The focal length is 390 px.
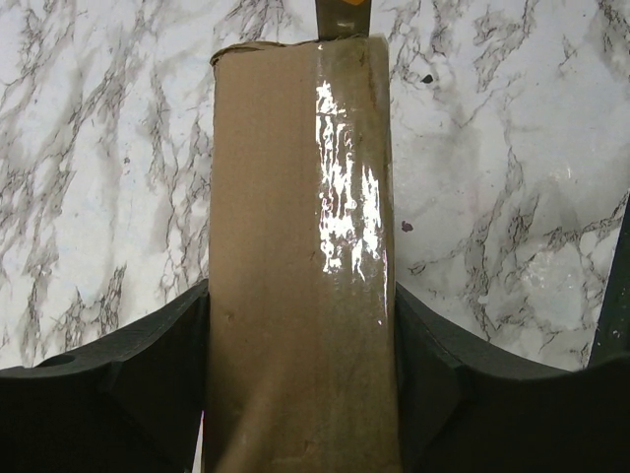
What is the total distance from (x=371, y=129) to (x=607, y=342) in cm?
23.9

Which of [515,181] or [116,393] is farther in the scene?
[515,181]

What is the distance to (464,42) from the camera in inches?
12.26

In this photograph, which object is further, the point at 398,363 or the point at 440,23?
the point at 440,23

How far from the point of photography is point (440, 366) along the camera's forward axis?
78 mm

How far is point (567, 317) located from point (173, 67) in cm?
40.5

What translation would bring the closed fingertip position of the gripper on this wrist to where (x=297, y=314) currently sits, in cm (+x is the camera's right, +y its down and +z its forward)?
(0.0, 0.4, -2.9)

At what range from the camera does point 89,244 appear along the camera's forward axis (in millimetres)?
372

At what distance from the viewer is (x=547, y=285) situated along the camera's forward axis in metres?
0.268

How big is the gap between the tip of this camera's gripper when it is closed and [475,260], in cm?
18.1

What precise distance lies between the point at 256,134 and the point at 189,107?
10.81 inches

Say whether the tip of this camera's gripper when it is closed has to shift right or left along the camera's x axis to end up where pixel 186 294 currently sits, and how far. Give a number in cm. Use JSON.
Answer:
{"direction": "left", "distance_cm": 3.6}

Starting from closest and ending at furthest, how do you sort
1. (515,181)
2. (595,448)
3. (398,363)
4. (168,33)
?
(595,448) < (398,363) < (515,181) < (168,33)

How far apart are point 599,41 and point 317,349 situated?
0.326 metres

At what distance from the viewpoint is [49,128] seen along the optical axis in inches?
16.17

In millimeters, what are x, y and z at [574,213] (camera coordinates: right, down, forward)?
(182, -20, 271)

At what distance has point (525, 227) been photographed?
0.911 feet

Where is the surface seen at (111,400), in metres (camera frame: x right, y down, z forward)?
(-0.037, 0.029, 0.069)

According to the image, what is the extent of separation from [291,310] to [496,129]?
0.821 ft

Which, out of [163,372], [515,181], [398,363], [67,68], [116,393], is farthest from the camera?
[67,68]

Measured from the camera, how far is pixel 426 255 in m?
0.292

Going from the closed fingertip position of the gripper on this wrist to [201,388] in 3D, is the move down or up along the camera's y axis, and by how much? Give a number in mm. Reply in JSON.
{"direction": "down", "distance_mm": 28}

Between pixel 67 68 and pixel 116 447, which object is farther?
pixel 67 68

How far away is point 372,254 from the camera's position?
0.398 feet

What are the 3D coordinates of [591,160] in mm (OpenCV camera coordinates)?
(196, -58, 274)

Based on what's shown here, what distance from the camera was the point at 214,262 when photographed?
127 mm

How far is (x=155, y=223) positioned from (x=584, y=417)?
365mm
